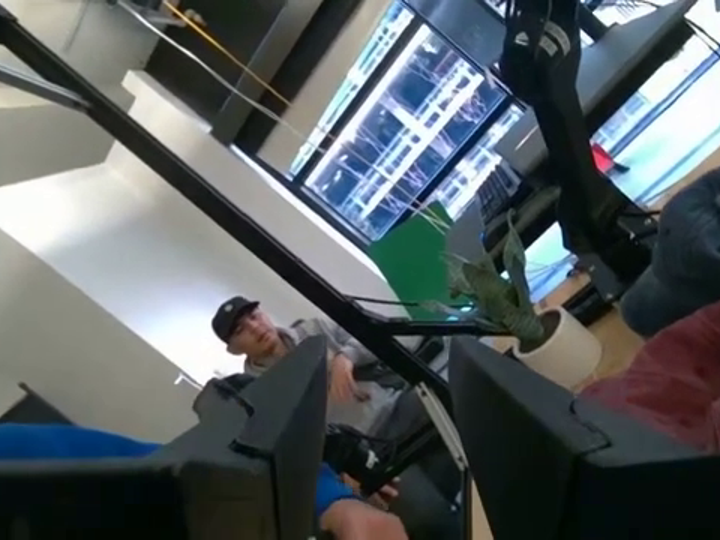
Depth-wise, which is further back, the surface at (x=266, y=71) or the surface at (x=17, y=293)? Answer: surface at (x=266, y=71)
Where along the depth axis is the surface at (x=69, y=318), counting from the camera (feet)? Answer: 8.3
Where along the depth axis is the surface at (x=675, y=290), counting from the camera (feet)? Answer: 1.8
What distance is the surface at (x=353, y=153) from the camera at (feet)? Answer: 12.3
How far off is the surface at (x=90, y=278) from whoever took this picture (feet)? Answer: 8.5
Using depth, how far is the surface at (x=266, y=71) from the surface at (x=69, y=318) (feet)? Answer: 6.8
